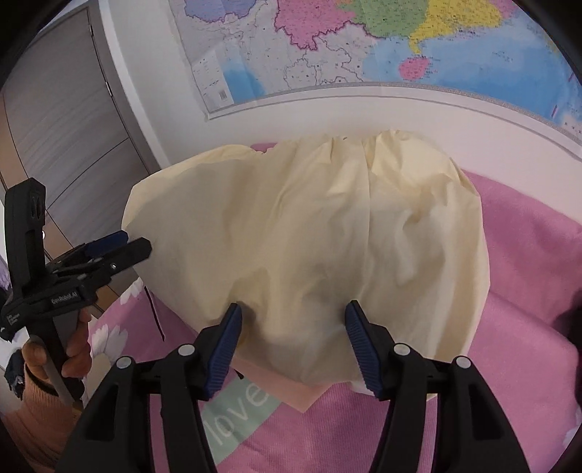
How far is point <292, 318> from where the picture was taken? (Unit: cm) 10.3 centimeters
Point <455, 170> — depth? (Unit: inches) 5.8 inches
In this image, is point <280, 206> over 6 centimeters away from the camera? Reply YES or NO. YES
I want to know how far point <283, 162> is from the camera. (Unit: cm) 18.6 centimeters
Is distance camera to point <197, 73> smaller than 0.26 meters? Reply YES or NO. NO
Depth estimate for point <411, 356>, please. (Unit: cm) 6.5 centimeters
